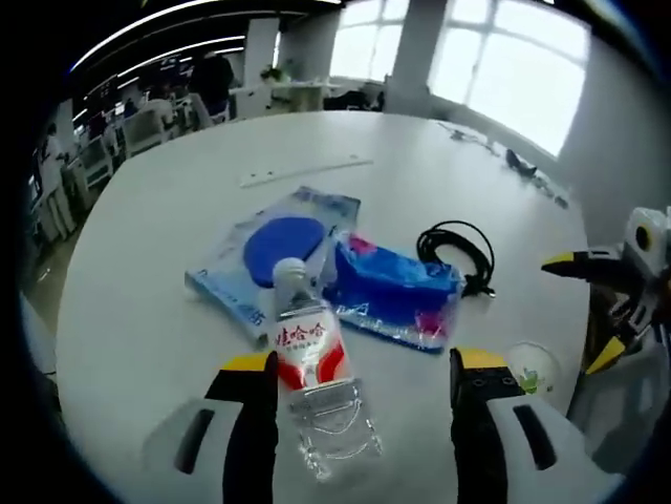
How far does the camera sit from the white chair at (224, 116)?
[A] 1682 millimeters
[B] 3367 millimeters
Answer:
A
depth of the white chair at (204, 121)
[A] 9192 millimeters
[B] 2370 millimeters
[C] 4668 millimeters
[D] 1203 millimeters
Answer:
D
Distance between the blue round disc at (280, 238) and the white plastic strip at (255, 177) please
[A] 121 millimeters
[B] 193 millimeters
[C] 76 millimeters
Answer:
B
